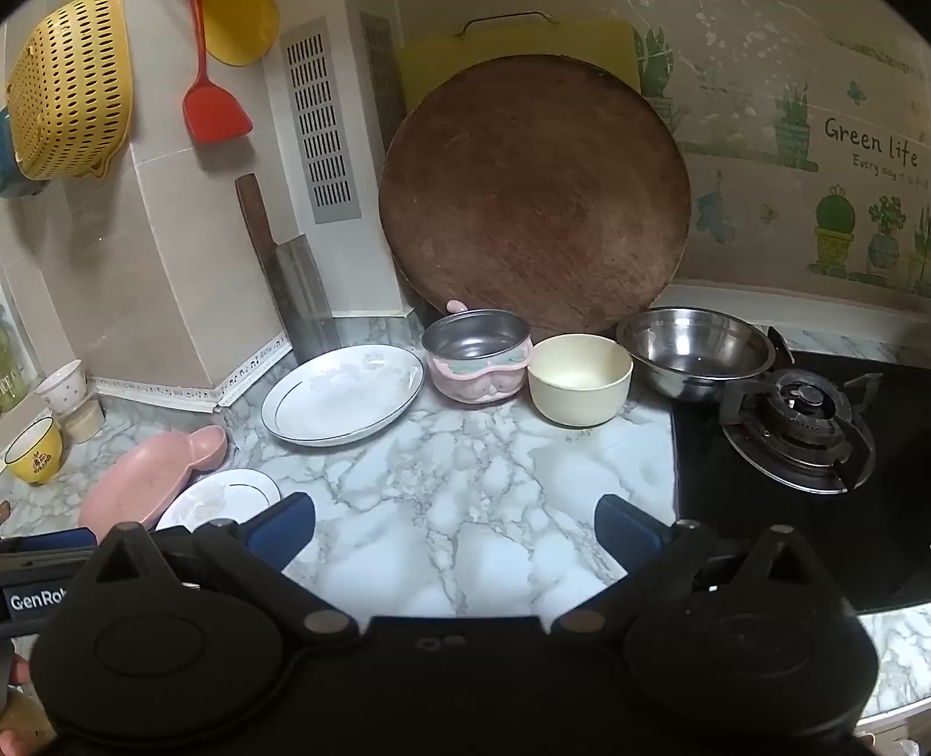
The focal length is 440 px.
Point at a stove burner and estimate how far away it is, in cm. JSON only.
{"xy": [798, 425], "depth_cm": 32.3}
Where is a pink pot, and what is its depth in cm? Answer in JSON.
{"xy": [478, 361], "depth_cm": 44.4}
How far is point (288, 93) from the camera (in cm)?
46.1
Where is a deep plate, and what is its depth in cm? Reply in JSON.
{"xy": [344, 396], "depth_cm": 55.8}
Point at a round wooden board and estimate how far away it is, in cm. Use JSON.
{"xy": [536, 198], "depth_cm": 46.5}
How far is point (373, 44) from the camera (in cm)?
43.9
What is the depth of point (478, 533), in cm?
35.1
